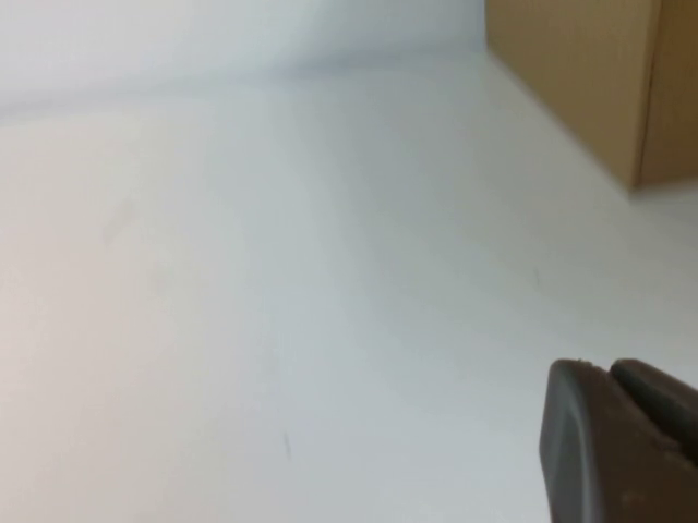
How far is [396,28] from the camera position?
57.2 cm

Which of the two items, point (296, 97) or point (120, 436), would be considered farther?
point (296, 97)

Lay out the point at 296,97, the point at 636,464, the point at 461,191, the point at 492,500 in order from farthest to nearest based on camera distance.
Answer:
the point at 296,97 → the point at 461,191 → the point at 492,500 → the point at 636,464

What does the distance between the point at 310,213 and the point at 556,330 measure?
0.163 meters

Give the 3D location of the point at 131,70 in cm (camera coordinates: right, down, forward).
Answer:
(-18.5, -16.6, 56.1)

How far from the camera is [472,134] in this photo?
1.432 ft

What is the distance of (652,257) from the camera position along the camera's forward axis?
0.313 metres

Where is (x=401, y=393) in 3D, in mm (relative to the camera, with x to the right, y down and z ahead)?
(20, 50, 261)

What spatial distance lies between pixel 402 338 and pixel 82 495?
13.8 cm

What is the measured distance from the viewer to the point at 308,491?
0.229 m

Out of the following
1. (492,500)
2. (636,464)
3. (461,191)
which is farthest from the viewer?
(461,191)

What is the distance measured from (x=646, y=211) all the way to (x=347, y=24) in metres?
0.325

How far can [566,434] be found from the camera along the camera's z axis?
10.2cm

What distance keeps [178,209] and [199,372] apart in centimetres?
15.0

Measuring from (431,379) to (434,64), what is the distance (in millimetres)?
361

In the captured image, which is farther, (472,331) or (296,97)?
(296,97)

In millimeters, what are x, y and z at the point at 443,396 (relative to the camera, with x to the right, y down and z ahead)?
(35, 50, 257)

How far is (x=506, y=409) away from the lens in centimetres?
24.7

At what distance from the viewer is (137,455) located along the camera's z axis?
25.4cm

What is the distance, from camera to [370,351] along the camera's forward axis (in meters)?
0.283

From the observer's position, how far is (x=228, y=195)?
41.3 cm

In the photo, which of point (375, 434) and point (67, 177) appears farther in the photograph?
point (67, 177)

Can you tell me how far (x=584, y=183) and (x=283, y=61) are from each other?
308 millimetres
